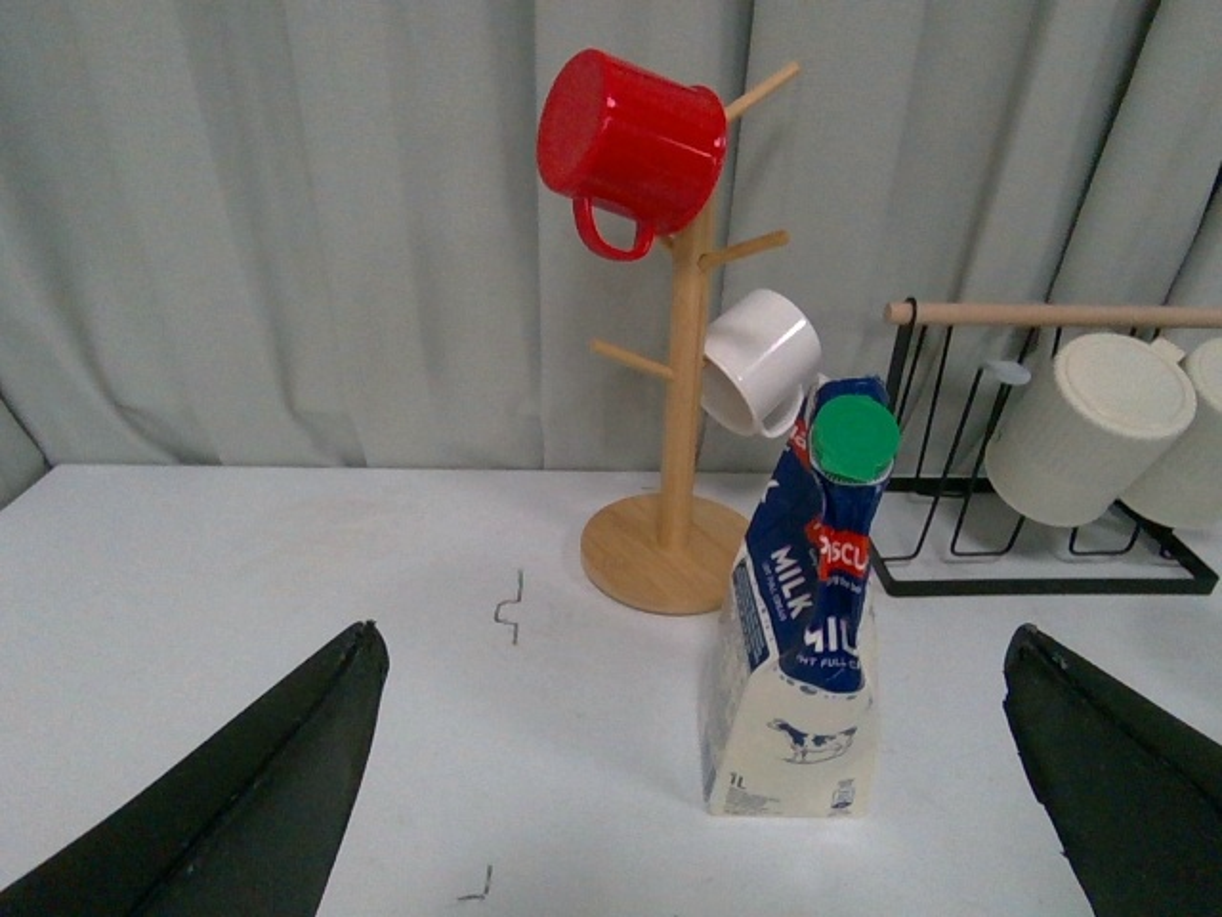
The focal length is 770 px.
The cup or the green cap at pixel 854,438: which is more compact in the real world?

the green cap

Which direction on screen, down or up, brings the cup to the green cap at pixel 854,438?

down

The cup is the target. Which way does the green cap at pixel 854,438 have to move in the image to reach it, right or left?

left

